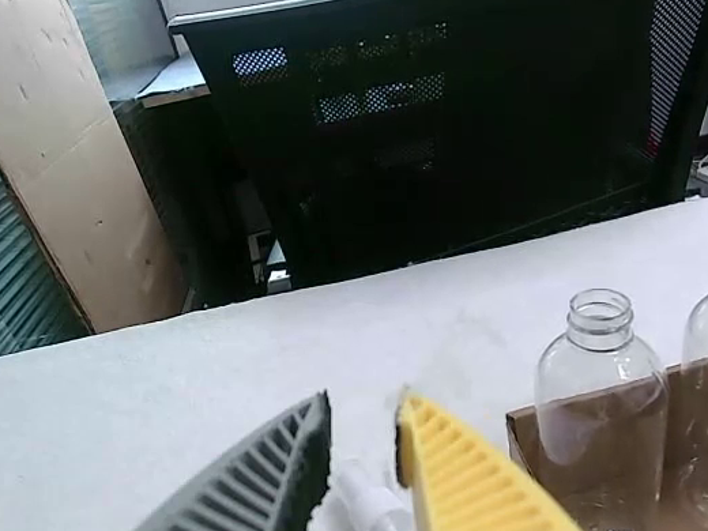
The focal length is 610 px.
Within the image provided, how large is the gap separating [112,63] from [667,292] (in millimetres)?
1557

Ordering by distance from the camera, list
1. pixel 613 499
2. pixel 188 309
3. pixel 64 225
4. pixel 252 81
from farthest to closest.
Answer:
pixel 188 309, pixel 64 225, pixel 252 81, pixel 613 499

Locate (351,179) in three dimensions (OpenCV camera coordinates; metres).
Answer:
(-0.002, -0.086, 0.616)

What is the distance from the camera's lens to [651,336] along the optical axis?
1.113 ft

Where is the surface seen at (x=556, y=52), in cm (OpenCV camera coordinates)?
(17.4, -18.3, 53.3)

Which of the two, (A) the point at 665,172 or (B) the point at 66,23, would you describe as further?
(B) the point at 66,23

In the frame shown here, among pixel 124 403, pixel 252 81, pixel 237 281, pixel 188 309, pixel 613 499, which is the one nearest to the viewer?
pixel 613 499

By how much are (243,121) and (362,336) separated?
26.9 centimetres

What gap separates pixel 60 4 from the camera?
1.27m

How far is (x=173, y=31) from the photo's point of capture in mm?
504

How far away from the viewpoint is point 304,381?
1.224ft

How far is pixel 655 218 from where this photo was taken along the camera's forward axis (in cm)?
44.7

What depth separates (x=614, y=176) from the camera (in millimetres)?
642

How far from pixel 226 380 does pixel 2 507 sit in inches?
5.33

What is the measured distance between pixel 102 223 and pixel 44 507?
101.5cm

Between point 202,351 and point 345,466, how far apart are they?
173 millimetres

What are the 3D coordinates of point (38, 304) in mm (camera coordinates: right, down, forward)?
(-570, 71, 1136)

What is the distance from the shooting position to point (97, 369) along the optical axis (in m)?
0.43

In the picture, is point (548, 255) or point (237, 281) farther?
point (237, 281)

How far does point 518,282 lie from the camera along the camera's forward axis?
1.368ft

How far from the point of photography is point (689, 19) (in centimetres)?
52.9

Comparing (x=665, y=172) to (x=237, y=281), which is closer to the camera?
(x=665, y=172)

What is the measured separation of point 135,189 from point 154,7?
0.81 metres
